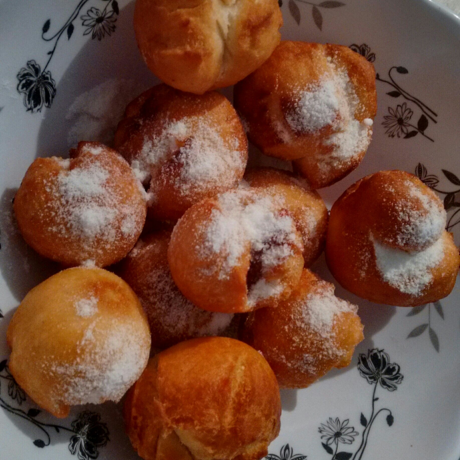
What's the actual width across the golden brown dough ball near column 78, row 340? Answer in a sentence. Answer: Width-wise, the golden brown dough ball near column 78, row 340 comes in at 50 mm.
How far does the camera sit from the golden brown dough ball near column 78, row 340? Answer in a sentence. Answer: The distance from the camera to the golden brown dough ball near column 78, row 340 is 248 mm.
